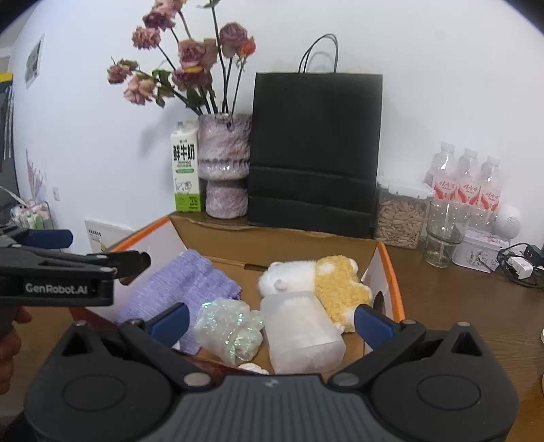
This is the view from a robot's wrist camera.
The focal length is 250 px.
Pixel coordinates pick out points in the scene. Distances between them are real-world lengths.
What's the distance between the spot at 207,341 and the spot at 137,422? 0.176 meters
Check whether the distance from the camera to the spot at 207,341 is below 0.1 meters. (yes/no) no
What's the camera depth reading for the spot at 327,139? 0.427 meters
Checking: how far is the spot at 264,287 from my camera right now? 0.288 meters
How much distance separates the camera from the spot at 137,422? 0.037 meters
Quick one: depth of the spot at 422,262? 0.413 meters
